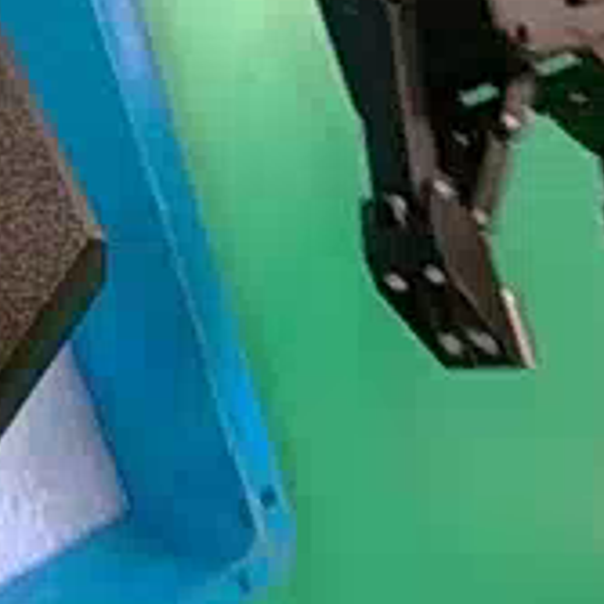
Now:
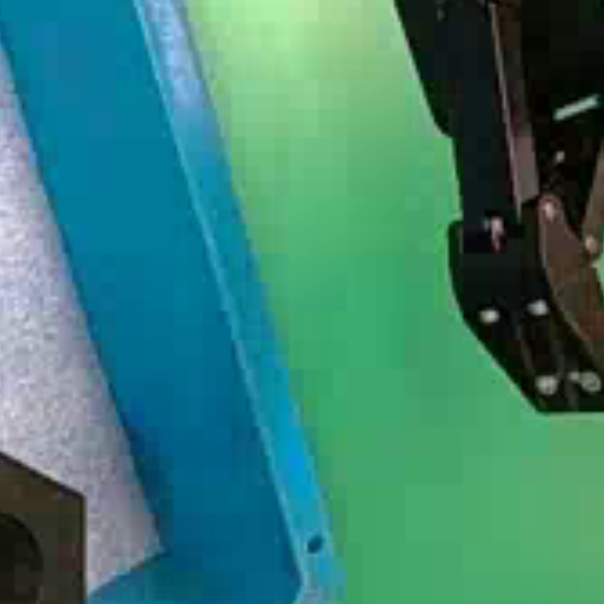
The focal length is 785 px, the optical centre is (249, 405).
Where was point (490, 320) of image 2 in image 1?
[399, 288]
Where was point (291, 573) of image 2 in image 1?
[246, 522]
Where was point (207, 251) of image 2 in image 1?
[161, 230]
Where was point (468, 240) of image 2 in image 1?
[378, 216]
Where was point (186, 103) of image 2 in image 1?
[144, 100]
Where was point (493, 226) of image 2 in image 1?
[395, 202]
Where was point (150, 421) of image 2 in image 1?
[115, 388]
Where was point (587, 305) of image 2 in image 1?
[475, 270]
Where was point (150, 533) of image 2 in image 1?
[118, 492]
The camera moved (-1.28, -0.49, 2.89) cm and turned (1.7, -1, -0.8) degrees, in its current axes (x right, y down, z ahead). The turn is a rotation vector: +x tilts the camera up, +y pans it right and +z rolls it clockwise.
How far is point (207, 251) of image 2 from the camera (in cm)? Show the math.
In image 1: (161, 230)
Lens distortion: small
Without the rotation = (161, 230) rotated by (-1.7, 1, 0.8) degrees = (178, 253)
Parallax in x = 178 - 207 = -29 px
Pixels from centre = 178 - 249 = -71 px
Depth = (focal length * move right - pixels from centre * move ahead) / parallax = (785 * (-1.28) - (-71) * 2.89) / (-29) = (-1004.8 - (-205.19)) / (-29) = -799.61 / (-29) = 27.6 cm
